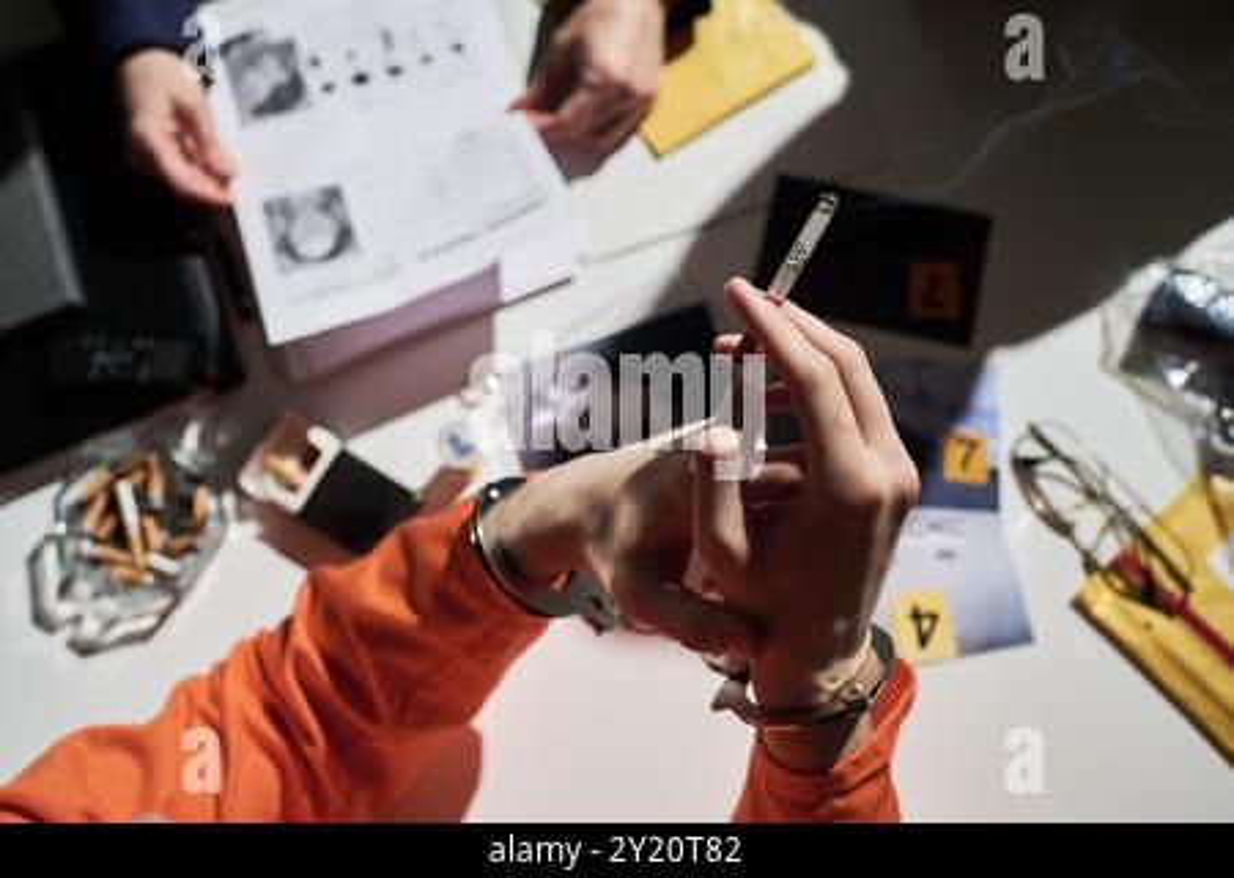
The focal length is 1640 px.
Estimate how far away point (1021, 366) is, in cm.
94.0
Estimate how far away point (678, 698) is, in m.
0.881
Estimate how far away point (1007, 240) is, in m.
0.957
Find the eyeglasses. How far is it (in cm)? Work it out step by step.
Pixel: (1101, 519)
Edge pixels: (1021, 437), (1186, 602)
Size in the image = sqrt((1186 - 1021)^2 + (602 - 437)^2) = 233 px
Real size: about 13.0 cm
Distance from the camera = focal length * real size / size in the image = 1640 * 13.0 / 233 = 91.5 cm
